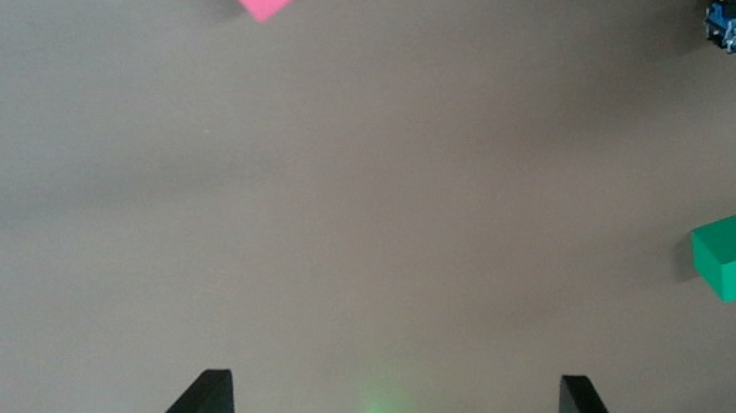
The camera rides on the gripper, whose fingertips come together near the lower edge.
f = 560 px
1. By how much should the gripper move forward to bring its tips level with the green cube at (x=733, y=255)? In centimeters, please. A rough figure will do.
31 cm.
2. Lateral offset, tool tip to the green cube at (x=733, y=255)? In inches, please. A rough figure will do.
Right: 11 in.
